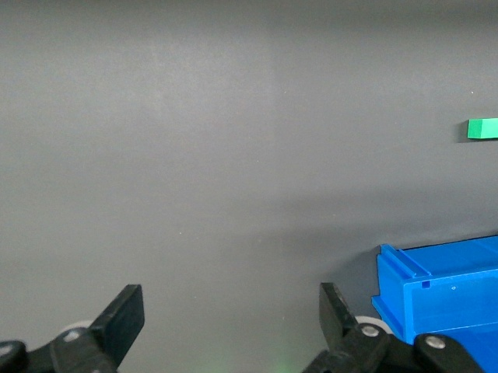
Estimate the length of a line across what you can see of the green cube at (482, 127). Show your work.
Actual size ≈ 3.5 cm
Edges: (482, 119), (482, 138)
Size in the image = 138 − 119 = 19 px
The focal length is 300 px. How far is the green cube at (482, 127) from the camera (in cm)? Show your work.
Distance = focal length × actual size / size in the image = 300 × 3.5 / 19 = 55.3 cm
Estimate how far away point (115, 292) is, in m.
0.628
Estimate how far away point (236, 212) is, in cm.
59.7
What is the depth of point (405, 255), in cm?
55.9
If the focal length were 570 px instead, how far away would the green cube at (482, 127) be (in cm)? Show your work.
Distance = focal length × actual size / size in the image = 570 × 3.5 / 19 = 105.0 cm
